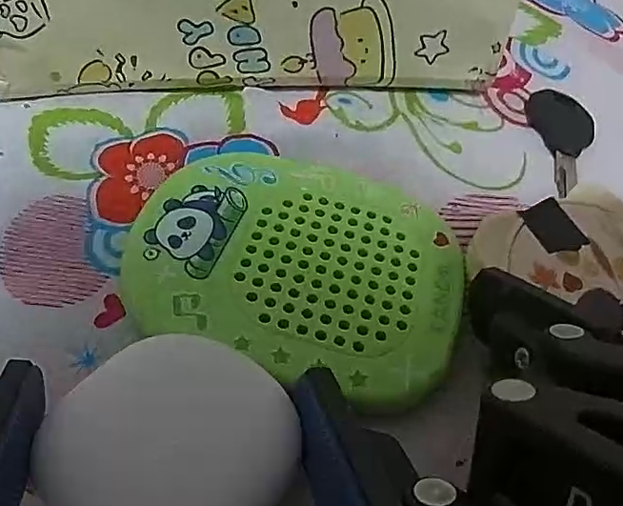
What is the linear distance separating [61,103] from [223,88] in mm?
60

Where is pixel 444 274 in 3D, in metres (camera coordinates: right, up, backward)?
(0.037, -0.006, -0.158)

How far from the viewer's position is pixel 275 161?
175 millimetres

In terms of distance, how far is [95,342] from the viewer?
0.452 feet

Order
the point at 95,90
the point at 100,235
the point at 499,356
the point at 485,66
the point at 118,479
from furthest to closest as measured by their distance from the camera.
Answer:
the point at 485,66, the point at 95,90, the point at 100,235, the point at 499,356, the point at 118,479

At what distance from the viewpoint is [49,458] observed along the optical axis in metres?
0.095

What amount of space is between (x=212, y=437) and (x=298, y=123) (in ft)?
0.410

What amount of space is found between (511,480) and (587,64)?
256mm

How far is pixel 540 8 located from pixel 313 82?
18.3cm

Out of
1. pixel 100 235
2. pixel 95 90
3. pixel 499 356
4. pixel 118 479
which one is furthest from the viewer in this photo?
pixel 95 90

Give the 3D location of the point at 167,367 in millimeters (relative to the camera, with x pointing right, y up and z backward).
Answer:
(-28, -23, -111)

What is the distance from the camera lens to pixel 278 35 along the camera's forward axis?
0.620 feet

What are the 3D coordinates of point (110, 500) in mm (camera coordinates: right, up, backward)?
(-33, -44, -92)

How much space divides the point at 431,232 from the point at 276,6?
0.285 feet

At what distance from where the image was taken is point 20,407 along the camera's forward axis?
93 millimetres

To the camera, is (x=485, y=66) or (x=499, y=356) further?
(x=485, y=66)

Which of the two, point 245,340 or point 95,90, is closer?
point 245,340

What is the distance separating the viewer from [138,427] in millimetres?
101

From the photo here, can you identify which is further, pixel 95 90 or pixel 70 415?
pixel 95 90

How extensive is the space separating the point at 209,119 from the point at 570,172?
0.137 metres

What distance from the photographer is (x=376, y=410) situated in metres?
0.134

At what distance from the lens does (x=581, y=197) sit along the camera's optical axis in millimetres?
180

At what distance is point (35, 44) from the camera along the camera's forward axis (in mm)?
170
